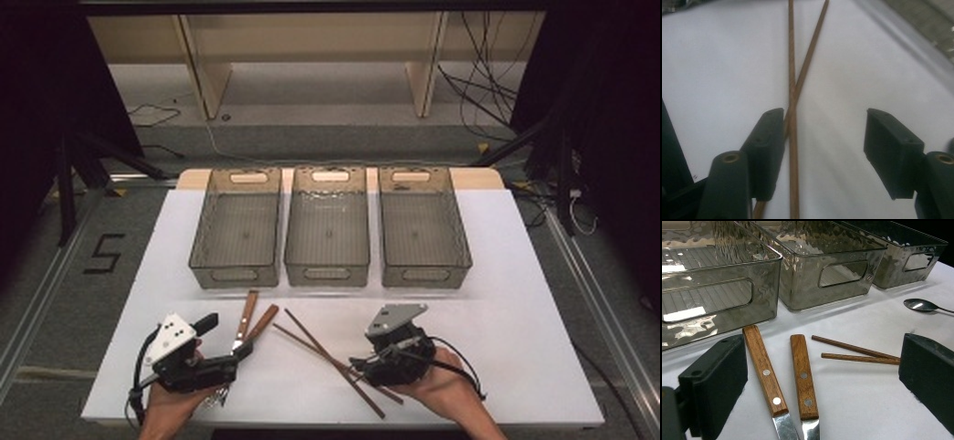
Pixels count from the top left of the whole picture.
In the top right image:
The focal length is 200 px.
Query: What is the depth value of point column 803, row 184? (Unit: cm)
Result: 14.7
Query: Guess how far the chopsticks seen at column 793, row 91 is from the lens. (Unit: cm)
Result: 17.7
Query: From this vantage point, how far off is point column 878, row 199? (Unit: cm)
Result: 14.2
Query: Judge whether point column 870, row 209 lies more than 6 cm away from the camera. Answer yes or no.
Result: Yes
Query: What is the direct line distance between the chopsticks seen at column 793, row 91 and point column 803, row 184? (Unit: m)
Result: 0.078
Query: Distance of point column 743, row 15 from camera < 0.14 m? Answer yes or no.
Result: No
